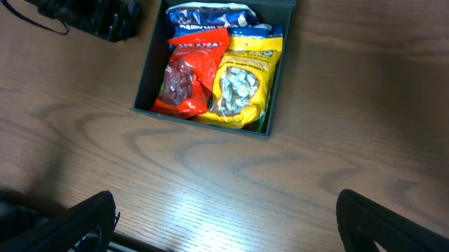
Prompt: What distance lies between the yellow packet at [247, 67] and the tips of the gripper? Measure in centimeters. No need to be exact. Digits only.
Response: 26

